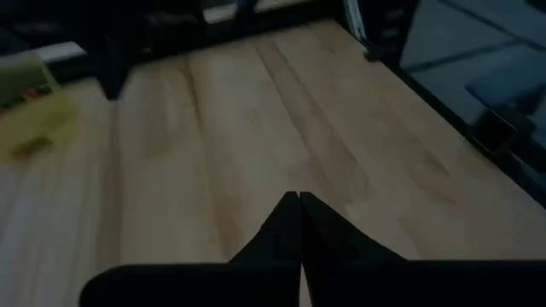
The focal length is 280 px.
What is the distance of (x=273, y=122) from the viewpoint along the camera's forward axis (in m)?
0.410

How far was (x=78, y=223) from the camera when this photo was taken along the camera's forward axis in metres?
0.330

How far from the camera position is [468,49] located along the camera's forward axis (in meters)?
1.912

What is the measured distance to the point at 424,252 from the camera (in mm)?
270

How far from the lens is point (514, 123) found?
29.6cm

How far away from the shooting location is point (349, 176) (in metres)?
0.335

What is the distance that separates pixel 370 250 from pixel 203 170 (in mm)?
324

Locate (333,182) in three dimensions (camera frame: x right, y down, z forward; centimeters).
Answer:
(7.1, 3.1, 33.3)

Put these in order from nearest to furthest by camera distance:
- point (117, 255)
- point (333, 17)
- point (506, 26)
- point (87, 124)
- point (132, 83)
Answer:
point (117, 255)
point (87, 124)
point (132, 83)
point (333, 17)
point (506, 26)

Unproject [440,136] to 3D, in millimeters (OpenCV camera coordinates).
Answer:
(219, -25, 362)

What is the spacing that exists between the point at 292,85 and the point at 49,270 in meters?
0.400

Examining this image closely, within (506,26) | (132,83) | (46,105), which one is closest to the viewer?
(46,105)

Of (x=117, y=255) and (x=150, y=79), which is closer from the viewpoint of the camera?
(x=117, y=255)

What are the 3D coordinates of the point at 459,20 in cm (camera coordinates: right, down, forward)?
(146.2, -107.0, 216.4)

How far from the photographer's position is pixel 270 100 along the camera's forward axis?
44.4 cm

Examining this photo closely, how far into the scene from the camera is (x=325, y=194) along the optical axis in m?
0.323

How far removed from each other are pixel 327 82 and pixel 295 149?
0.156 meters

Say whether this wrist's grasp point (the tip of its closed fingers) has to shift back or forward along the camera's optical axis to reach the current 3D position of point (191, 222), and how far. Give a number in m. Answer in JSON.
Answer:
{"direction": "forward", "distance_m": 0.208}

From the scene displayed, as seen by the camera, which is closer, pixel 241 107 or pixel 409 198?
pixel 409 198

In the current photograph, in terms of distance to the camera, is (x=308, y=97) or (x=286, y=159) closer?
(x=286, y=159)

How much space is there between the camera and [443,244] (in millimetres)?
273

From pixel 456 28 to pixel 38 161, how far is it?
263.0 centimetres

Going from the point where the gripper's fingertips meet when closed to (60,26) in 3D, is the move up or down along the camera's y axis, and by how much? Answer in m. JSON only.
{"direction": "up", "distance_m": 0.137}

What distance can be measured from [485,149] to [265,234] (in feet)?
1.199

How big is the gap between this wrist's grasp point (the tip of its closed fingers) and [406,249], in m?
0.218

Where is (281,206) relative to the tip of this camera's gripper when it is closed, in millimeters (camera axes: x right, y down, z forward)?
(-8, -3, -22)

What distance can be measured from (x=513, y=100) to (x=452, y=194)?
0.447 feet
